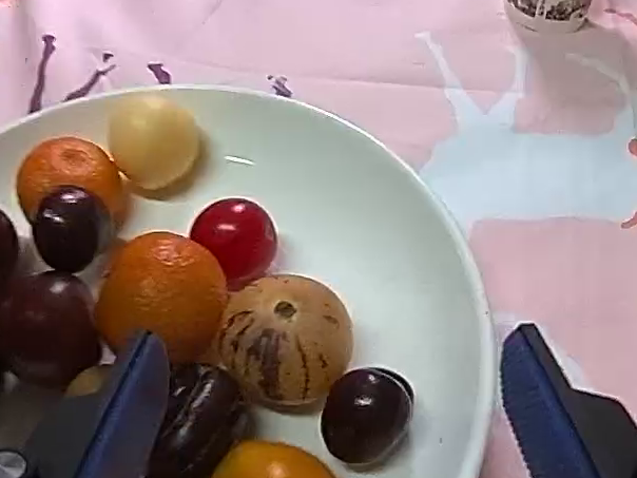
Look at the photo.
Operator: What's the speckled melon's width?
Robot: roughly 0.041 meters
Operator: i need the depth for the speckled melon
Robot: roughly 0.183 meters
